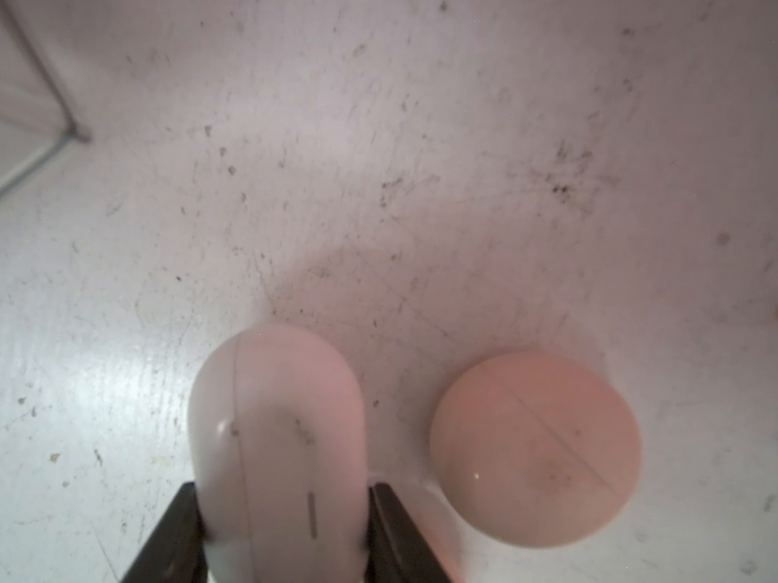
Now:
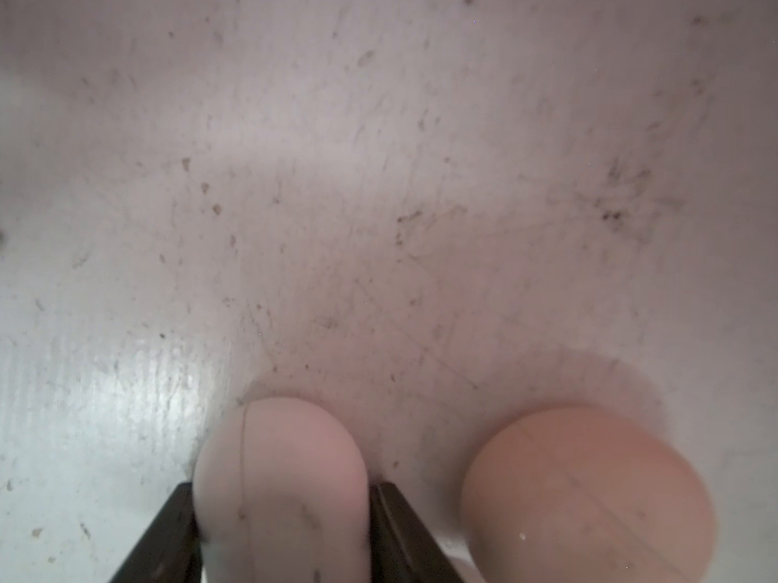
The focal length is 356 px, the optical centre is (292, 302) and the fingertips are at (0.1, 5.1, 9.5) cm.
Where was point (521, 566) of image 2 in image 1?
[480, 496]
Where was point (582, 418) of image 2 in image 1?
[537, 358]
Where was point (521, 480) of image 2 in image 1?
[480, 407]
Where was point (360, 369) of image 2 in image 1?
[347, 314]
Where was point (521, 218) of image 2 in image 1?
[485, 188]
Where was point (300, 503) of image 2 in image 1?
[294, 417]
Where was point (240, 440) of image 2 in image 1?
[234, 355]
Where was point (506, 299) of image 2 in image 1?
[473, 257]
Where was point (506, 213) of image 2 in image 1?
[472, 183]
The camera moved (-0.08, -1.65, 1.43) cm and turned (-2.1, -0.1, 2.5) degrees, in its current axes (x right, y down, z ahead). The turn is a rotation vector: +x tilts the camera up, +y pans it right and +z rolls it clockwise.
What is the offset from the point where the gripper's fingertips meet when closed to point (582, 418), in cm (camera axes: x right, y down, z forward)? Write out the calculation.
In image 1: (537, 358)
Lens distortion: small
With the camera's turn undone = (537, 358) rotated by (2.1, 0.1, -2.5) degrees = (539, 334)
Disparity in y = 334 - 418 = -84 px
Pixels from centre = 334 - 302 = 32 px
Depth = (focal length * move down - pixels from centre * move ahead) / disparity = (356 * (-1.65) - 32 * 1.43) / (-84) = (-587.4 - 45.76) / (-84) = -633.16 / (-84) = 7.5 cm
Right of the camera ≈ 6.2 cm
Down from the camera ≈ 2.3 cm
From the fingertips = (right, down, depth) - fingertips = (6.2, 2.3, 7.5) - (0.1, 5.1, 9.5) = (6.1, -2.8, -2.0) cm
Would closing now pinch that exact spot? no
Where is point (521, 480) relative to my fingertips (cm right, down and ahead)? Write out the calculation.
In image 1: (480, 407)
Lens distortion: small
With the camera's turn undone = (480, 407) rotated by (2.1, 0.1, -2.5) degrees = (483, 385)
Disparity in y = 385 - 480 = -95 px
Pixels from centre = 385 - 302 = 83 px
Depth = (focal length * move down - pixels from centre * move ahead) / disparity = (356 * (-1.65) - 83 * 1.43) / (-95) = (-587.4 - 118.69) / (-95) = -706.09 / (-95) = 7.4 cm
Right of the camera ≈ 4.8 cm
Down from the camera ≈ 3.5 cm
From the fingertips = (right, down, depth) - fingertips = (4.8, 3.5, 7.4) - (0.1, 5.1, 9.5) = (4.7, -1.6, -2.1) cm
Would closing now pinch that exact spot? no
